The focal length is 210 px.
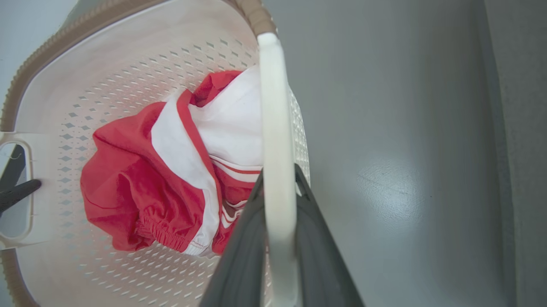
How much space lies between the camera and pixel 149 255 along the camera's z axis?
215mm

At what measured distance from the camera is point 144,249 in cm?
21.4

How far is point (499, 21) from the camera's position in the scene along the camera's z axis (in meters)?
0.180

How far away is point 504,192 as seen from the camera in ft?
0.608

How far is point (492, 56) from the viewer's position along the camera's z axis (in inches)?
7.63
